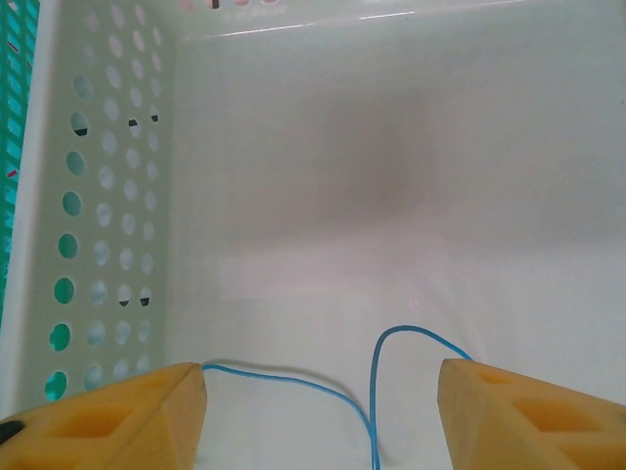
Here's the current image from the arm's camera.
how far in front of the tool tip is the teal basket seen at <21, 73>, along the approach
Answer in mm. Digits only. 117
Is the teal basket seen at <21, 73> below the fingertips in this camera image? no
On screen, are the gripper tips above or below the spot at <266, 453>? above
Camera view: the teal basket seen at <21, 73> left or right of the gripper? left
